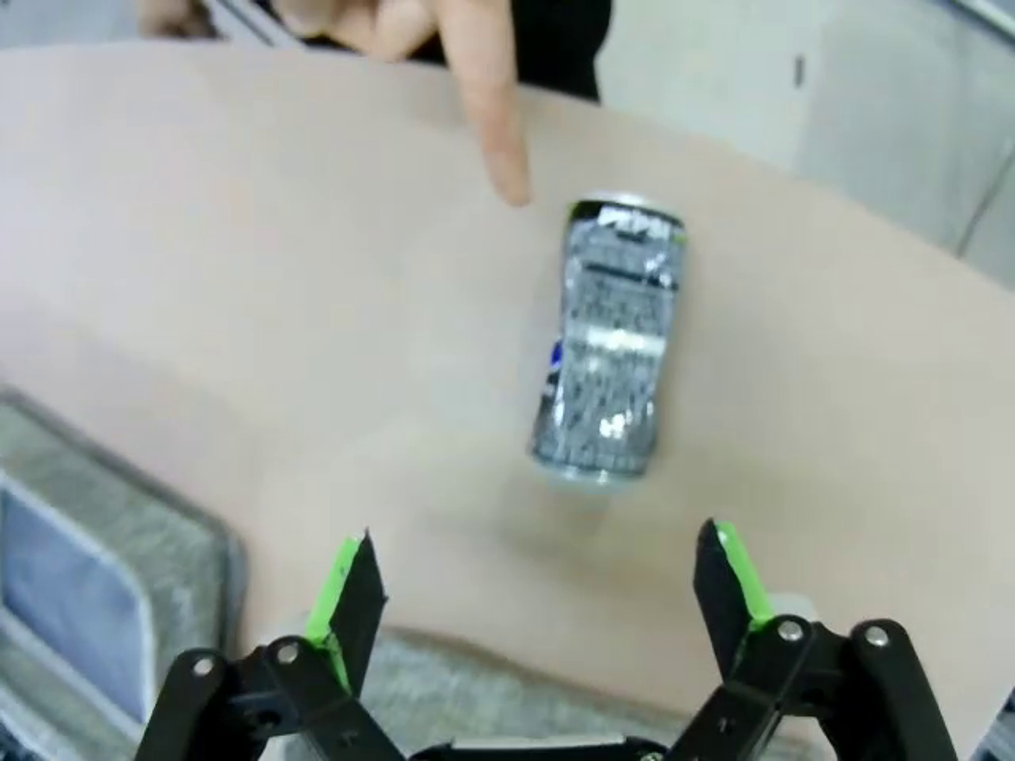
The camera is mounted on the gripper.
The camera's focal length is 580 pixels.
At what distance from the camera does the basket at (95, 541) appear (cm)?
22
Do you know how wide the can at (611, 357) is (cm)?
4
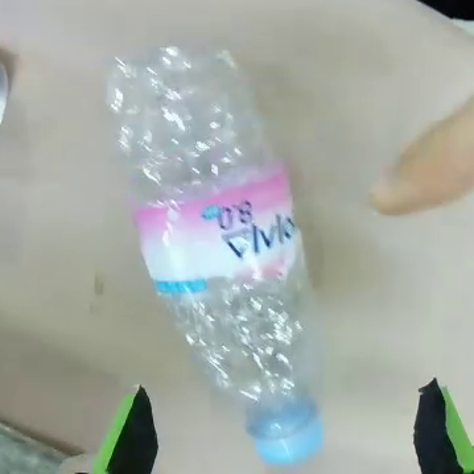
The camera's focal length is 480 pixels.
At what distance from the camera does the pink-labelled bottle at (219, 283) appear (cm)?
16
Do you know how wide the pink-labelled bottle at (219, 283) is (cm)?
6
